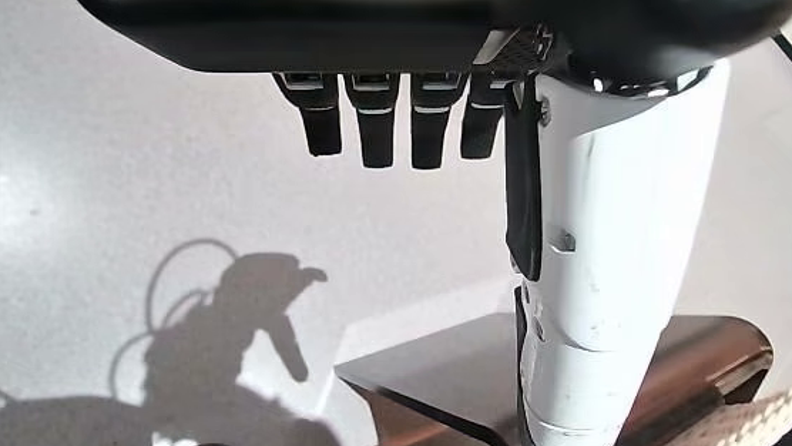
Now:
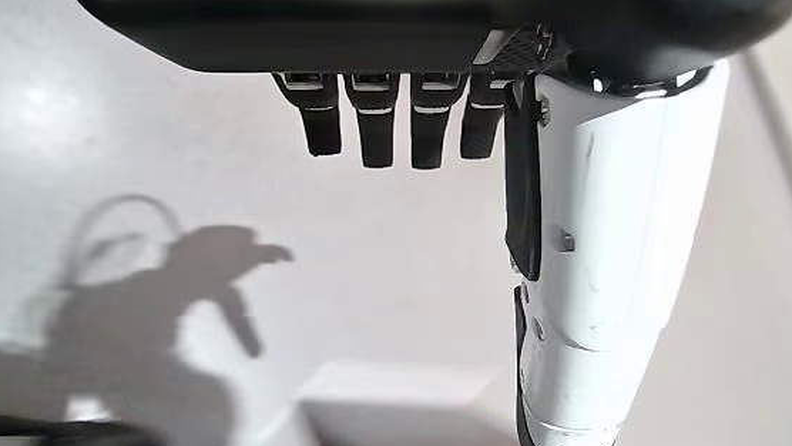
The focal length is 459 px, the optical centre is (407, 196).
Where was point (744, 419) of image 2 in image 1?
[754, 238]
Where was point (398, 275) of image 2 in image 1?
[385, 227]
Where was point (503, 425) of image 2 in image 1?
hidden
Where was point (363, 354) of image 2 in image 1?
[378, 309]
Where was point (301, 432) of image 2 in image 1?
[346, 398]
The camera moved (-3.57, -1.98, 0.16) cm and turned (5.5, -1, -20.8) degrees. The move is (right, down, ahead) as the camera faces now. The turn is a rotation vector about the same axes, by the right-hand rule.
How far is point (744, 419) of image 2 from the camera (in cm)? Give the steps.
Same point in image 1: (754, 238)
Lens distortion: small
Without the rotation = (754, 238) rotated by (-5.5, 1, 20.8) degrees = (729, 411)
Disparity in x = 729 - 744 = -15 px
Pixels from centre = 729 - 407 = 322 px
Depth = (focal length * move right - pixels from centre * move ahead) / disparity = (459 * (-3.57) - 322 * 0.16) / (-15) = (-1638.63 - 51.52) / (-15) = -1690.15 / (-15) = 112.7 cm
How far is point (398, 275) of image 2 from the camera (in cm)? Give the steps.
Same point in image 1: (385, 227)
Lens distortion: small
Without the rotation = (385, 227) rotated by (-5.5, 1, 20.8) degrees = (375, 262)
Disparity in x = 375 - 398 = -23 px
Pixels from centre = 375 - 407 = -32 px
Depth = (focal length * move right - pixels from centre * move ahead) / disparity = (459 * (-3.57) - (-32) * 0.16) / (-23) = (-1638.63 - (-5.12)) / (-23) = -1633.51 / (-23) = 71.0 cm
